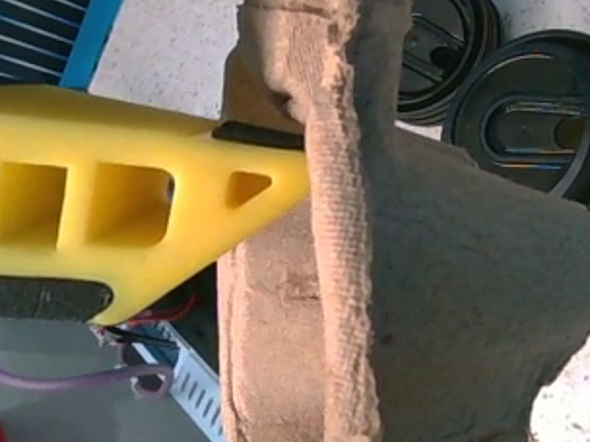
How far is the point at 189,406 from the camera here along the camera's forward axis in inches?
23.54

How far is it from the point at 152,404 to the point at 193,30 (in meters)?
0.32

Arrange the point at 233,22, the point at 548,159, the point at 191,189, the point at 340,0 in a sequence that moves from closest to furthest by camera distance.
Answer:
1. the point at 340,0
2. the point at 191,189
3. the point at 548,159
4. the point at 233,22

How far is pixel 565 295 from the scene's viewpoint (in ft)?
0.33

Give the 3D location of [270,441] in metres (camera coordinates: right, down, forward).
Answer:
(-0.004, 0.034, 0.117)

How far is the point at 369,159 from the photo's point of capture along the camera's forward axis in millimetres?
79

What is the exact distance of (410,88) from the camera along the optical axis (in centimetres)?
44.7

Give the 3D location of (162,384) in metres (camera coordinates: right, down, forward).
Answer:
(-0.109, 0.136, 0.625)

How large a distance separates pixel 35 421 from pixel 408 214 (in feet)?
2.44

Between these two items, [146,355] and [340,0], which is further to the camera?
[146,355]

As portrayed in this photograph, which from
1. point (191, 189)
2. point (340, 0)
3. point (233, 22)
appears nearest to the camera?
point (340, 0)

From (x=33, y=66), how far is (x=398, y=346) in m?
0.79

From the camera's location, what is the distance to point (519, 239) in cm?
9.7

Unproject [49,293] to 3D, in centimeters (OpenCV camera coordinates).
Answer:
(-3.1, 0.9, 9.8)

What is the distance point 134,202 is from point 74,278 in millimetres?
13

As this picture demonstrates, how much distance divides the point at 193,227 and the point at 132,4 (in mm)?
679

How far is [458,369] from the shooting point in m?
0.09

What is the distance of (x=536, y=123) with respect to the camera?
30.0 cm

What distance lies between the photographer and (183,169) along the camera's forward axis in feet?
0.32

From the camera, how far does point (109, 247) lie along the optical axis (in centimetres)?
9.8

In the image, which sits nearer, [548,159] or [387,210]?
[387,210]

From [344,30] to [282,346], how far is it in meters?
0.06
